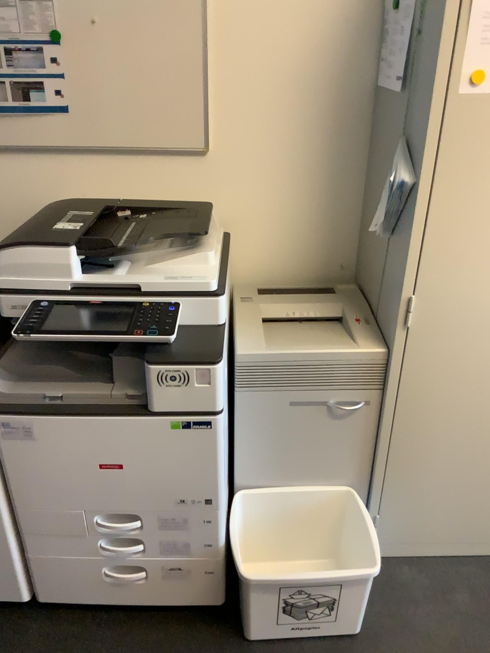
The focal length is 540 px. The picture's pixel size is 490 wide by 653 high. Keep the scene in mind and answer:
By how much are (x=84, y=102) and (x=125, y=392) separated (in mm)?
905

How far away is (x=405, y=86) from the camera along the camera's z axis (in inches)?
52.0

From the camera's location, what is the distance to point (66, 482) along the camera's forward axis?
4.74 feet

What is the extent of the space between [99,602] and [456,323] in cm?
135

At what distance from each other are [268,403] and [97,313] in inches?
22.4

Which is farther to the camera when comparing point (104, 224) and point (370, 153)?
point (370, 153)

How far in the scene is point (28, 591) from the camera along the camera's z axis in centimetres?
166

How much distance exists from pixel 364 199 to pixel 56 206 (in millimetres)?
972

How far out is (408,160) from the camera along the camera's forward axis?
1.34m

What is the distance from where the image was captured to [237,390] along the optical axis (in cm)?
157

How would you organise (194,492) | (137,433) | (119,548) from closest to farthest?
(137,433), (194,492), (119,548)

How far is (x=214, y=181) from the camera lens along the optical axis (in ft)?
5.85

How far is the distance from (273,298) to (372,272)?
33 cm

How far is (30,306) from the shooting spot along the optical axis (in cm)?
137

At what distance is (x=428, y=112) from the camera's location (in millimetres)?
1258

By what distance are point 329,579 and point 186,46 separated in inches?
62.3

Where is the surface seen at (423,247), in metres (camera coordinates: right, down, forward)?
(0.46, -0.18, 1.39)

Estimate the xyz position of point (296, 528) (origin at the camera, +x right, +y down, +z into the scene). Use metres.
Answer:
(0.17, 0.70, 1.80)

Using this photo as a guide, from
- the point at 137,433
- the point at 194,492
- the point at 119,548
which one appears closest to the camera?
the point at 137,433

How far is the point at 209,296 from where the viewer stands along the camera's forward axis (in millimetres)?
1401

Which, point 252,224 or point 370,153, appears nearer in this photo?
point 370,153

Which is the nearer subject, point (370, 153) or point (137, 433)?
point (137, 433)

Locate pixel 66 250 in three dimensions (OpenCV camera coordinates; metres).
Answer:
(-0.44, -0.17, 1.35)
